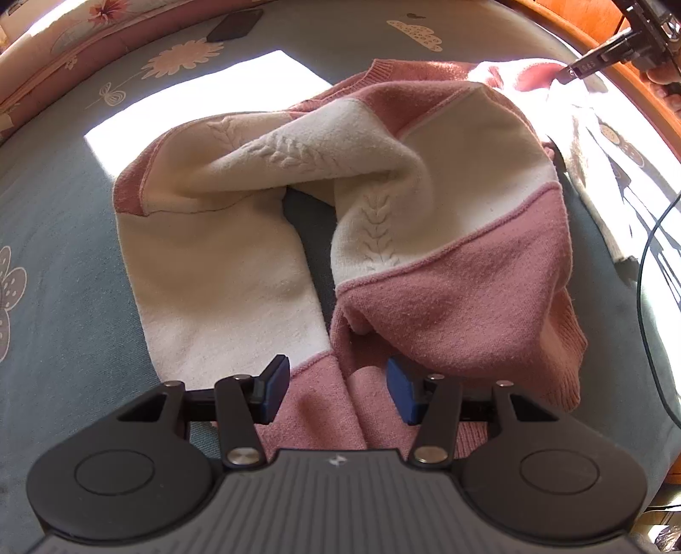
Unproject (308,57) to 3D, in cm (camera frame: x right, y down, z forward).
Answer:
(-4.2, -32.0, 35.7)

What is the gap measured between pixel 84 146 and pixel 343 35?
426 mm

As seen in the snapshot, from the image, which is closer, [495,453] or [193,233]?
[495,453]

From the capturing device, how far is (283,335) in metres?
0.218

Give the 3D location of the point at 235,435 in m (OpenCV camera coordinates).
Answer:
(-0.025, 0.036, 0.068)

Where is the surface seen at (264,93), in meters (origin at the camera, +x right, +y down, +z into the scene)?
(-0.088, -0.234, 0.323)

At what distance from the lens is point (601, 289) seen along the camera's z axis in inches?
9.32

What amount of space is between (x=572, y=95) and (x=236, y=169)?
423mm

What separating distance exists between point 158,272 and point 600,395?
15.41 inches

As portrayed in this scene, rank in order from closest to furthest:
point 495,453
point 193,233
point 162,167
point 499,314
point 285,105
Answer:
point 495,453 → point 499,314 → point 162,167 → point 193,233 → point 285,105

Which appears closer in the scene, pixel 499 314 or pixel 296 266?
pixel 499 314

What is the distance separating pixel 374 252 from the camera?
0.659 feet

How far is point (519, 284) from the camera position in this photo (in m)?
0.153

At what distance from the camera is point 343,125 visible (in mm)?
177

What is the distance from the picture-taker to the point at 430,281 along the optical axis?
178 mm

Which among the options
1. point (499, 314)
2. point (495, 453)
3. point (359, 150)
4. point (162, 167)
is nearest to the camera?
point (495, 453)

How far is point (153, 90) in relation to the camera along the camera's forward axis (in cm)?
34.2

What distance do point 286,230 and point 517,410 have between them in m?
0.210

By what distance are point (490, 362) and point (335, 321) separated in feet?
0.330

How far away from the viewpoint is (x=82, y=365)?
20.6 centimetres

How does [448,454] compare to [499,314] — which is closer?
[448,454]

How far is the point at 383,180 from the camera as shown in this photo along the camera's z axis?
190 mm

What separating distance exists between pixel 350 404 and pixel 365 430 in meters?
0.019
